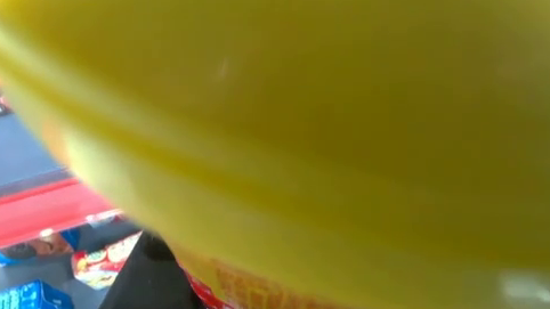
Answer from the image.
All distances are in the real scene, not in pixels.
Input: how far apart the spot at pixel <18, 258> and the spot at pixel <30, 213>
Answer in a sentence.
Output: The distance of the spot at pixel <18, 258> from the spot at pixel <30, 213> is about 0.422 meters.
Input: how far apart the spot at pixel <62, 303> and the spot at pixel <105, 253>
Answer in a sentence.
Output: The distance of the spot at pixel <62, 303> from the spot at pixel <105, 253> is about 0.106 meters.
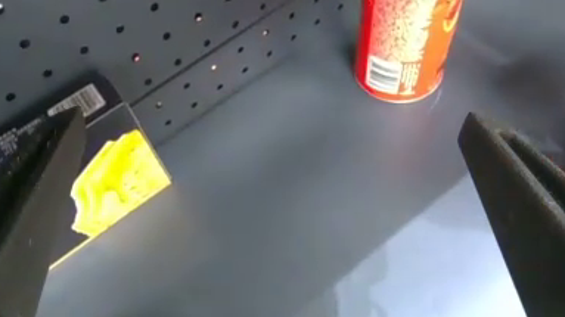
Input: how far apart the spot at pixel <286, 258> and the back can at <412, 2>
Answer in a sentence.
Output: The distance of the spot at pixel <286, 258> from the back can at <412, 2> is about 0.176 meters.
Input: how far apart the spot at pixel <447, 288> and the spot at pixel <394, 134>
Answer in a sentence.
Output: The distance of the spot at pixel <447, 288> from the spot at pixel <394, 134> is about 0.114 meters.
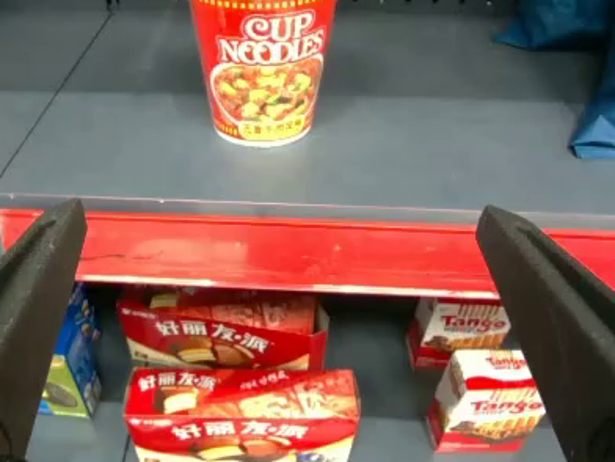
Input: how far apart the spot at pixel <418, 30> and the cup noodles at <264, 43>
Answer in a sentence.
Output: The distance of the spot at pixel <418, 30> from the cup noodles at <264, 43> is about 0.256 meters.
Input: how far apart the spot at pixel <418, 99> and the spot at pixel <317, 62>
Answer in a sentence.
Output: The distance of the spot at pixel <418, 99> from the spot at pixel <317, 62> is about 0.112 meters.
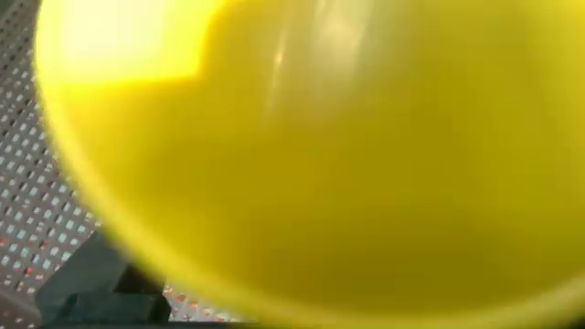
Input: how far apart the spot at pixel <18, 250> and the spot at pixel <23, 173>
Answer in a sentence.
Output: The distance of the spot at pixel <18, 250> from the spot at pixel <23, 173> is about 0.069 meters.
